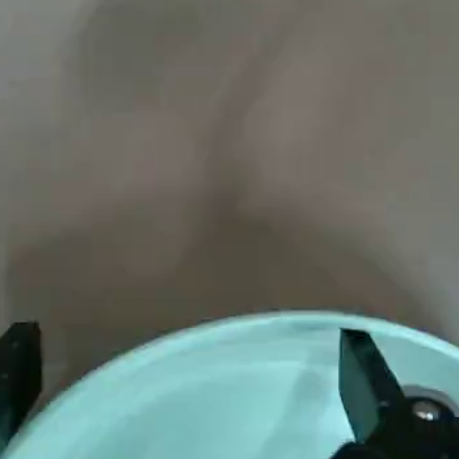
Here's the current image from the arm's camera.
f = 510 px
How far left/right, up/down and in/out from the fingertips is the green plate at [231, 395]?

0.5 in right, then 0.7 in down, then 0.2 in back

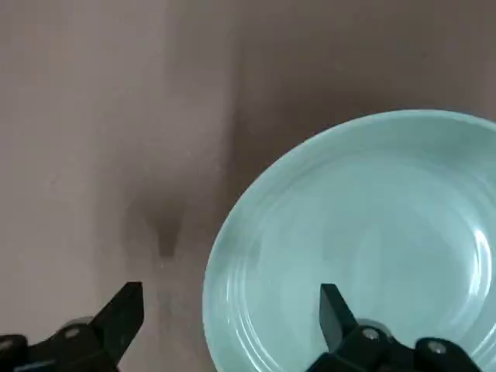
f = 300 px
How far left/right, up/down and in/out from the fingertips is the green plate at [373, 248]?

3.1 in right, then 0.6 in up, then 0.6 in forward

